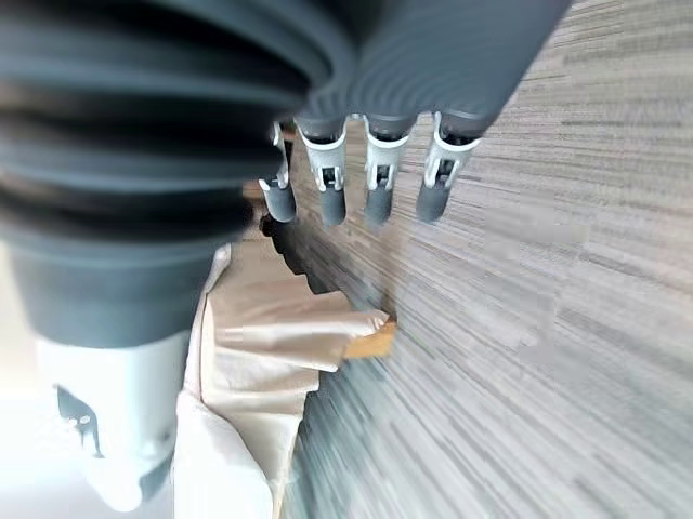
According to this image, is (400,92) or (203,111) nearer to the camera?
(203,111)

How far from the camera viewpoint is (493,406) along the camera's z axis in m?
0.687

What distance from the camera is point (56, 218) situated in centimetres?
6.0

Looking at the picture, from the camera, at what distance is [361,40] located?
62mm

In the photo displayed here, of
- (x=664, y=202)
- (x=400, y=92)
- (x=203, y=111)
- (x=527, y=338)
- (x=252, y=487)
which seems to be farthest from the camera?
(x=252, y=487)

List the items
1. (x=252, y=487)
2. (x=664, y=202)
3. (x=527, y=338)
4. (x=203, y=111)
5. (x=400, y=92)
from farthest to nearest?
(x=252, y=487)
(x=527, y=338)
(x=664, y=202)
(x=400, y=92)
(x=203, y=111)

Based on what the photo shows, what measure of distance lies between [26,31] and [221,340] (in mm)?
845

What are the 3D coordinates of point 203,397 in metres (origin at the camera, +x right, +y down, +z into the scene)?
(-0.321, 0.305, 0.864)

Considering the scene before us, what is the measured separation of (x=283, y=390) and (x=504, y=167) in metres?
0.751

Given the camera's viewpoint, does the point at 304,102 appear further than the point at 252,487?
No

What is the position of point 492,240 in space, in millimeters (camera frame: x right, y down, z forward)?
(328, -73, 695)

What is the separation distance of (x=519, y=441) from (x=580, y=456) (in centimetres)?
10.9

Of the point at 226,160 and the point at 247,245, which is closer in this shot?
the point at 226,160

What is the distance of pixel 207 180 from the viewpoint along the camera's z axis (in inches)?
2.46

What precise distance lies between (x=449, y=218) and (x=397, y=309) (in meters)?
0.298

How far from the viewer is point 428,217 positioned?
16.5 centimetres

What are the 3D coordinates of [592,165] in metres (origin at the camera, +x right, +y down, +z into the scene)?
(0.409, -0.173, 0.533)

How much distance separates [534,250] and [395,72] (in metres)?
0.647

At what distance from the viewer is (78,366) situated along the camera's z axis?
8.9cm

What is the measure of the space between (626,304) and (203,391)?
2.844ft

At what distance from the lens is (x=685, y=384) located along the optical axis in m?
0.428

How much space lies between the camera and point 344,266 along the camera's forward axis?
124.9 centimetres

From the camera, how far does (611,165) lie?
0.511 m
